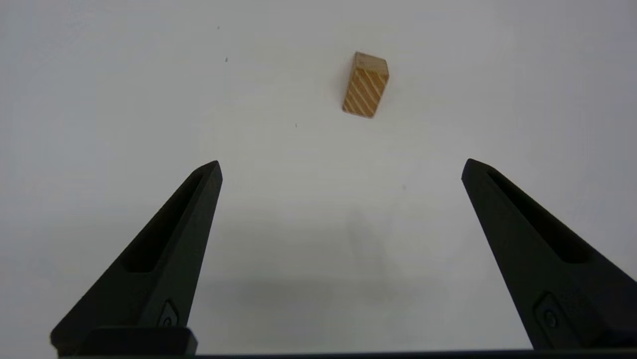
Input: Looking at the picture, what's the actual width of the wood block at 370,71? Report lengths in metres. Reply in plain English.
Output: I'd estimate 0.025 m.
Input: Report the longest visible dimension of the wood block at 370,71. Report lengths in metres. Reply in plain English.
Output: It's 0.044 m long.
